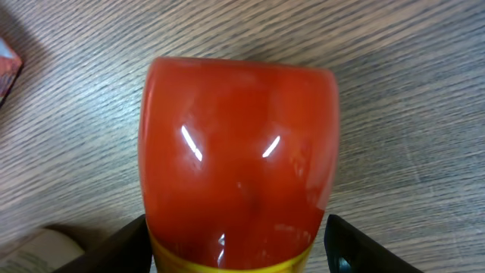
**Question:** If a detector's box slid from the red packet @ x=14, y=61 onto the red sauce bottle @ x=238, y=140 by mistake, did it slide right or left?
(A) left
(B) right
**Answer:** B

**Question:** To touch the red sauce bottle @ x=238, y=140 and then the red packet @ x=14, y=61, should the gripper travel to the left or right?
(A) left
(B) right
**Answer:** A

**Question:** At a constant speed, which of the red packet @ x=14, y=61 or the red sauce bottle @ x=238, y=140 would the camera reach later if heading straight for it?
(A) the red sauce bottle
(B) the red packet
**Answer:** B

